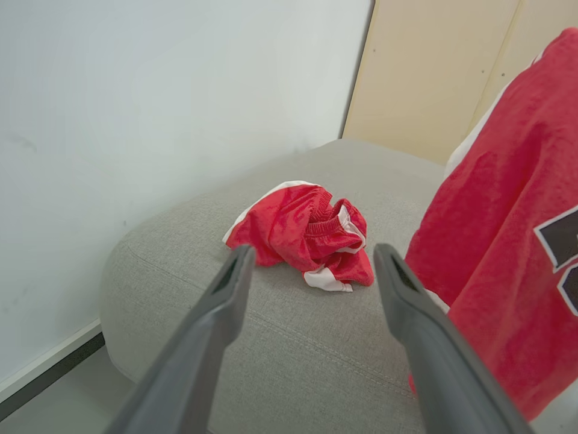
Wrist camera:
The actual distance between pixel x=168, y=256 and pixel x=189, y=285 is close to 6 cm.
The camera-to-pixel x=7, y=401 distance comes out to 46 cm.
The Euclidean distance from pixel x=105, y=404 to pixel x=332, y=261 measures 50 cm.
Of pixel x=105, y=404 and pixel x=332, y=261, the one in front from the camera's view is pixel x=332, y=261.
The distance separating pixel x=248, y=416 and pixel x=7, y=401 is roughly 43 cm.
